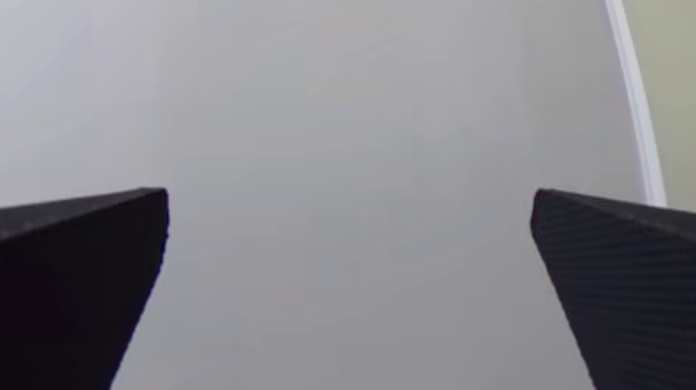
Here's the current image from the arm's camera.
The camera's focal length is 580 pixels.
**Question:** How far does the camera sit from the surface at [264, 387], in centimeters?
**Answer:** 54.4 centimeters.

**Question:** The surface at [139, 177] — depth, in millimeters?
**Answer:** 526 millimeters.

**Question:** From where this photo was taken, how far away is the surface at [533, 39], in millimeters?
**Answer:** 629 millimeters.

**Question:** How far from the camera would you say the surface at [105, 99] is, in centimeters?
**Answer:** 52.1 centimeters.

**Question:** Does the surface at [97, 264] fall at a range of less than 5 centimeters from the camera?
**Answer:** Nope.

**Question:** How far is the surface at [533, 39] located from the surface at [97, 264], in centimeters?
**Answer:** 63.5 centimeters.

